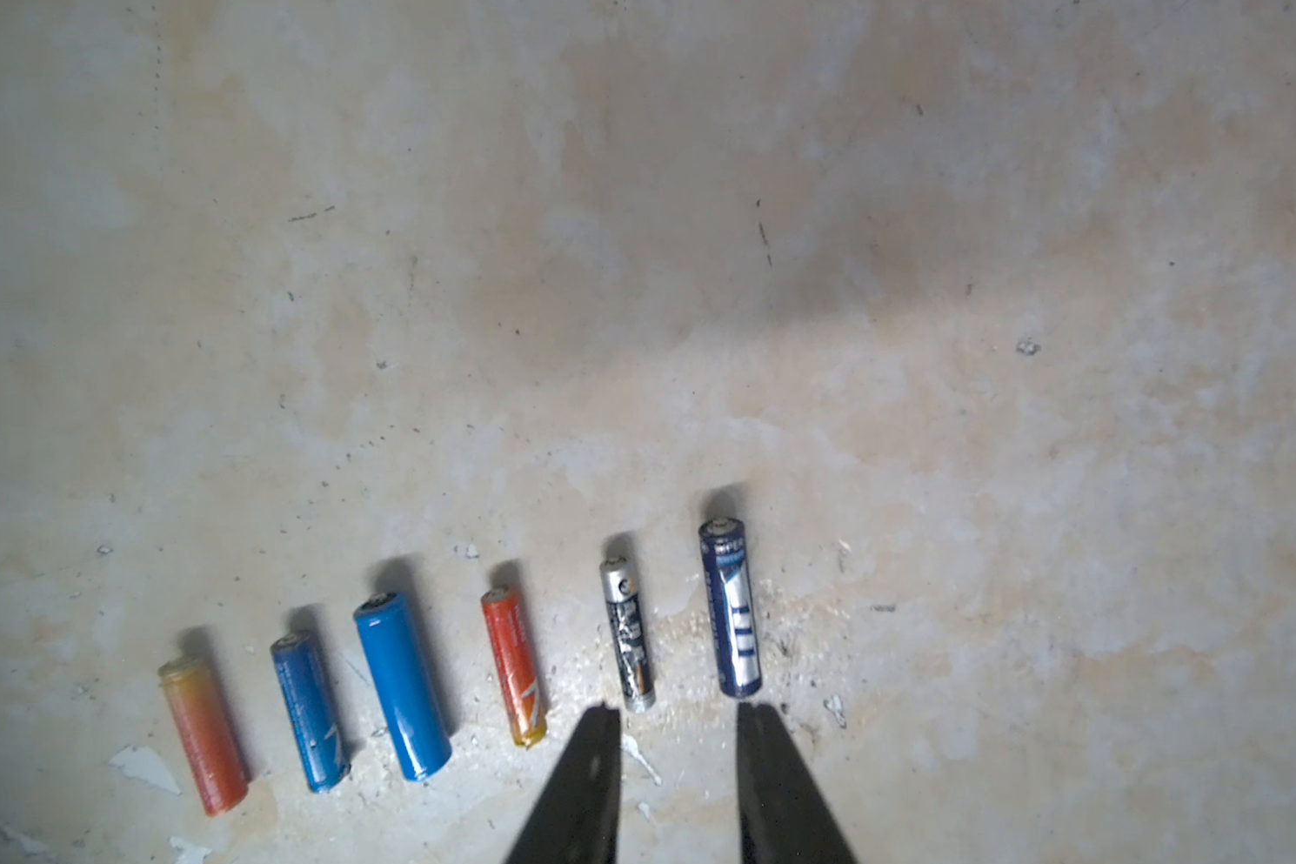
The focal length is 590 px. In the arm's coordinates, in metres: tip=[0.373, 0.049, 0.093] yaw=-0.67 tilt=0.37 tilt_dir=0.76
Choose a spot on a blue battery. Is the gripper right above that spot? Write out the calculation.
Blue battery: pixel (384, 615)
Where the gripper would land: (640, 561)
Offset right in the image ≈ -0.071 m
Offset up in the image ≈ -0.009 m
Image right, in the arm's axes = (cos(yaw), sin(yaw)) = (cos(-0.67), sin(-0.67)) = (0.784, -0.621)
Image up, in the arm's axes = (-sin(yaw), cos(yaw)) = (0.621, 0.784)
Move = offset right × image right + offset up × image up = -0.071 × (0.784, -0.621) + (-0.009) × (0.621, 0.784) = (-0.061, 0.037) m
Goal = tip + move = (0.373, 0.049) + (-0.061, 0.037) = (0.312, 0.086) m
Length of the move = √((-0.061)² + 0.037²) = 0.071 m
Lined up (within 0.02 m)? 0.071 ≥ 0.02, so no
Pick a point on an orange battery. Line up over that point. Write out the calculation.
Orange battery: pixel (187, 676)
Where the gripper would land: (640, 561)
Offset right in the image ≈ -0.127 m
Offset up in the image ≈ -0.025 m
Image right, in the arm's axes = (cos(yaw), sin(yaw)) = (cos(-0.67), sin(-0.67)) = (0.784, -0.621)
Image up, in the arm's axes = (-sin(yaw), cos(yaw)) = (0.621, 0.784)
Move = offset right × image right + offset up × image up = -0.127 × (0.784, -0.621) + (-0.025) × (0.621, 0.784) = (-0.115, 0.059) m
Goal = tip + move = (0.373, 0.049) + (-0.115, 0.059) = (0.258, 0.108) m
Length of the move = √((-0.115)² + 0.059²) = 0.129 m
Lined up already (within 0.02 m)? 0.129 ≥ 0.02, so no
